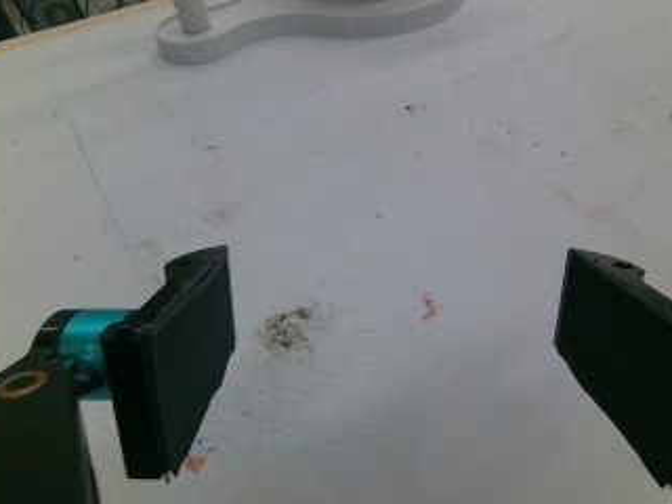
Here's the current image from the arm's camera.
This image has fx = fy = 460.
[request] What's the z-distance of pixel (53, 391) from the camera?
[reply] 6.3 centimeters.
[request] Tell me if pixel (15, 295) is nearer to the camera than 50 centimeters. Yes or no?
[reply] Yes.
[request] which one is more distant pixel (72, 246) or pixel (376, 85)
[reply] Pixel (376, 85).
